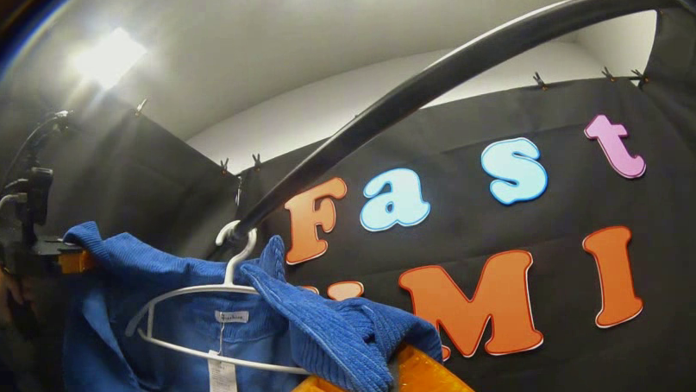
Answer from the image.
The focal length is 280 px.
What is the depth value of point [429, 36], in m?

Approximately 1.70 metres.

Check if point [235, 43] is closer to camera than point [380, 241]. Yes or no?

no

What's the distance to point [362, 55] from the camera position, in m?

The camera is 1.91 metres from point [362, 55].

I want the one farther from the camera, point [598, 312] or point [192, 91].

Looks like point [192, 91].

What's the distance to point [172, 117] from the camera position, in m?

It's 2.24 metres away.

